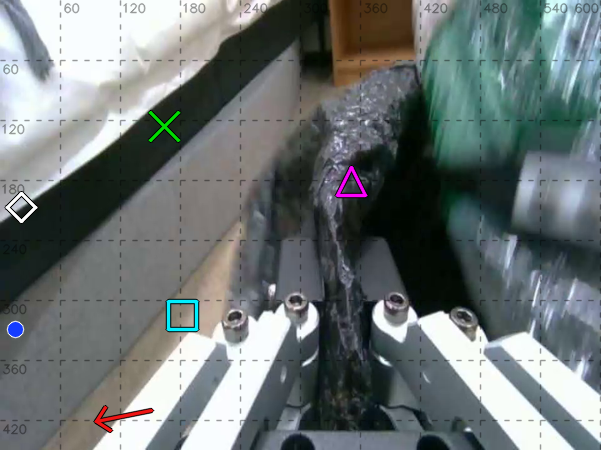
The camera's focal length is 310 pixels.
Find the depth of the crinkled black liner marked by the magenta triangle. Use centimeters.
It's about 10.9 cm away.

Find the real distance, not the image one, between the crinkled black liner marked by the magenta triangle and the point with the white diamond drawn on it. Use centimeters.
I'd say 39.2 cm.

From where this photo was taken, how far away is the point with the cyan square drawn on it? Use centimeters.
Approximately 56.4 cm.

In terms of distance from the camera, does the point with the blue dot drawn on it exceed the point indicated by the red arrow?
No.

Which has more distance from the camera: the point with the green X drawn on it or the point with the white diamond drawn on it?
It's the point with the green X drawn on it.

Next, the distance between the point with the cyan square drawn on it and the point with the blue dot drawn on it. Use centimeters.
~23.4 cm

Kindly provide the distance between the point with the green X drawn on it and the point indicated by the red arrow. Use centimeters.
My estimate is 36.0 cm.

